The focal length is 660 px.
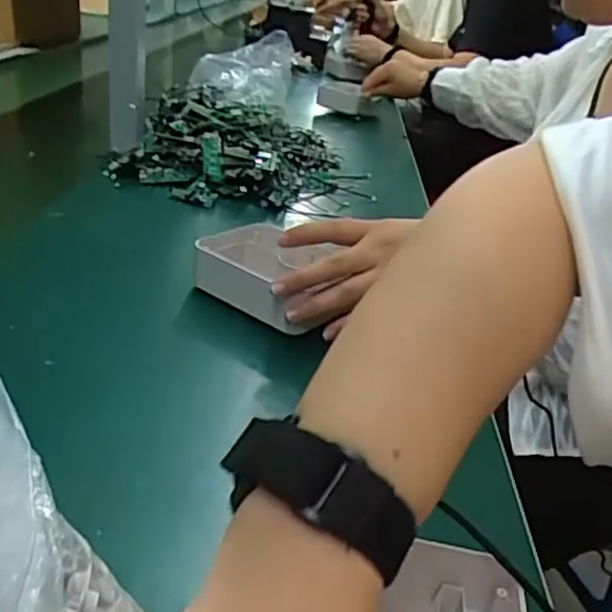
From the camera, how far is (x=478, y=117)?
116.6cm

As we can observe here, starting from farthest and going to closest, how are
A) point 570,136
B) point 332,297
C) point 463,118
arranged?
point 463,118, point 332,297, point 570,136

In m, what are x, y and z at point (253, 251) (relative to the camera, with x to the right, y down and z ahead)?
(-0.044, -0.046, 0.558)

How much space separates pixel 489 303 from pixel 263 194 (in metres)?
0.557

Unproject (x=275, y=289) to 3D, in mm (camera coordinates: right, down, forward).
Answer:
(-23, -12, 499)

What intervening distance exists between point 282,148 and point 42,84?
2.669 feet

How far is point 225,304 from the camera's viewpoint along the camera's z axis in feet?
1.851

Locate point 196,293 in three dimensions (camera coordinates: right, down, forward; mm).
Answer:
(-97, -11, 581)

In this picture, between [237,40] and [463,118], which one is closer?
[463,118]

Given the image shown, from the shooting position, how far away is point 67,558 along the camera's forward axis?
0.249m

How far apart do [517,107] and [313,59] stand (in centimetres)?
76.9

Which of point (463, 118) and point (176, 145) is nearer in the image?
point (176, 145)

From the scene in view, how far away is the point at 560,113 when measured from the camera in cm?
88.1

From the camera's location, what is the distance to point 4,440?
28.0cm

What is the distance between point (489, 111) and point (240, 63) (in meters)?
0.428

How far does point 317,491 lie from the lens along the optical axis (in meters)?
0.203

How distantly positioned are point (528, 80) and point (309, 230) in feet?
2.210

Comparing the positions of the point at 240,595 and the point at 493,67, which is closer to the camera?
the point at 240,595

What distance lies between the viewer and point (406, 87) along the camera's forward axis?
1234 millimetres

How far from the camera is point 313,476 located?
0.206 m

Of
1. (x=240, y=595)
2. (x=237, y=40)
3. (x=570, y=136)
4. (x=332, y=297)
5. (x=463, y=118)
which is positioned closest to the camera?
(x=240, y=595)

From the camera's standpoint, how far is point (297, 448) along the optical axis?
21.1cm

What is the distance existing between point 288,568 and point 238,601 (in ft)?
0.056
